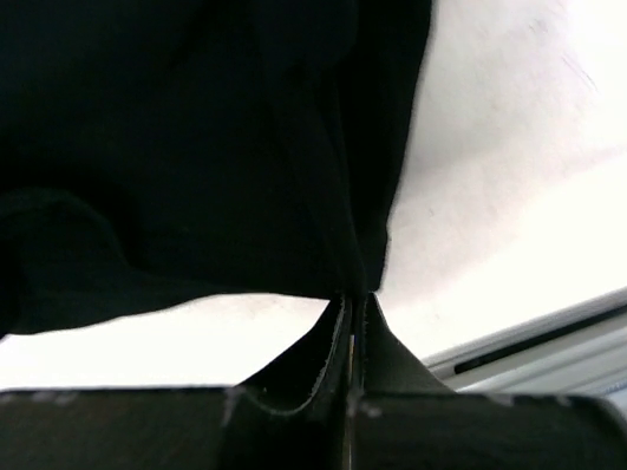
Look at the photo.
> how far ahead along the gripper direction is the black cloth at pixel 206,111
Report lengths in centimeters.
around 3 cm
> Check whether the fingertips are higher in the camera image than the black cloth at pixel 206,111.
no
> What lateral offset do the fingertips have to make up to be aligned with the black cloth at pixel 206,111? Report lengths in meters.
0.04 m left
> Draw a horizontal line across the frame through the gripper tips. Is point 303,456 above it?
no
